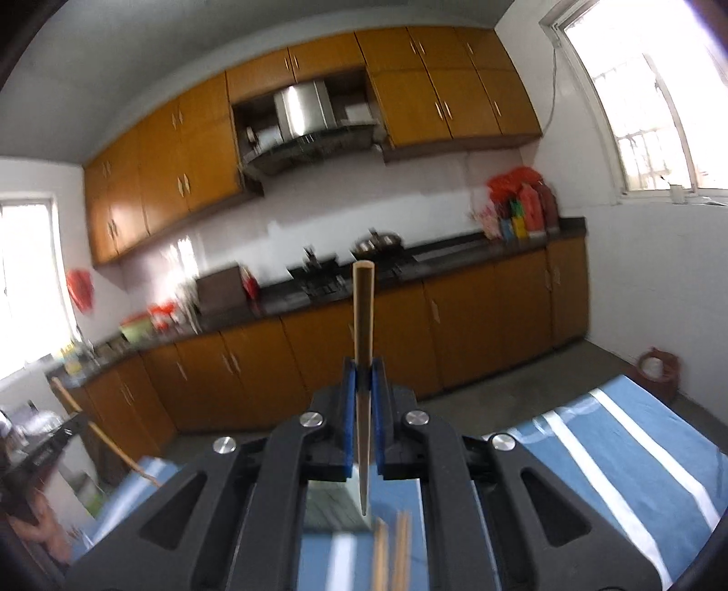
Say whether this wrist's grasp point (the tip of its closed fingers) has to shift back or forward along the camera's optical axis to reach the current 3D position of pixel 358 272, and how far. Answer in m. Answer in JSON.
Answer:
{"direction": "back", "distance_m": 0.034}

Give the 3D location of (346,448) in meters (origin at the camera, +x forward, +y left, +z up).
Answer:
(0.071, 0.005, -0.043)

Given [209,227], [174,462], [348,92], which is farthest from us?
[209,227]

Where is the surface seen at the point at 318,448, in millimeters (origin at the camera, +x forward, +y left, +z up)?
(71, 13, -44)

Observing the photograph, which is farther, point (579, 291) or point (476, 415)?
point (579, 291)

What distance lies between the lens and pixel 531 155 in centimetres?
161.4

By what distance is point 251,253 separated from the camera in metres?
1.871

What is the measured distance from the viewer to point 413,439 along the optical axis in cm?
7.4

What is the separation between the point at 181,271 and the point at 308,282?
3.793ft

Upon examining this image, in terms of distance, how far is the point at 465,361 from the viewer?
1.469 meters

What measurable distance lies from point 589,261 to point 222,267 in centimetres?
254.8

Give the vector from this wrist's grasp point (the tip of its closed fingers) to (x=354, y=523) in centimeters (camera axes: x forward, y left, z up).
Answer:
(16.2, 1.2, -27.6)

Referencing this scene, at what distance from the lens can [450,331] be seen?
142.6 centimetres

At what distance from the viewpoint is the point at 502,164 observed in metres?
1.764

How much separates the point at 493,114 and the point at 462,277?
111.2cm

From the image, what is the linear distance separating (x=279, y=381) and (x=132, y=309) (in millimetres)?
1767

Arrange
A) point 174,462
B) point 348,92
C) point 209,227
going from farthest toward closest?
point 209,227 > point 348,92 > point 174,462

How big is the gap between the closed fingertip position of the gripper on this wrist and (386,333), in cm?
130.3

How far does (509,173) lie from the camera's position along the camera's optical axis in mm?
1664

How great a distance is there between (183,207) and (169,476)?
1.564 m

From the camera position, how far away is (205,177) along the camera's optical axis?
55.34 inches

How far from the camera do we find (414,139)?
1407mm

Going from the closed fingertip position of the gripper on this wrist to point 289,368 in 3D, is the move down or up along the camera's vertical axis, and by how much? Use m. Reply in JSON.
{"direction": "down", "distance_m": 0.352}

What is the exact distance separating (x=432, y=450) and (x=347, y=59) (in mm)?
1946

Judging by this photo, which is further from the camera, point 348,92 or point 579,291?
point 348,92

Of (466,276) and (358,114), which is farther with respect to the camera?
(358,114)

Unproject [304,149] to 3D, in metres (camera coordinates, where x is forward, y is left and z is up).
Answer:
(1.404, 0.328, 0.831)
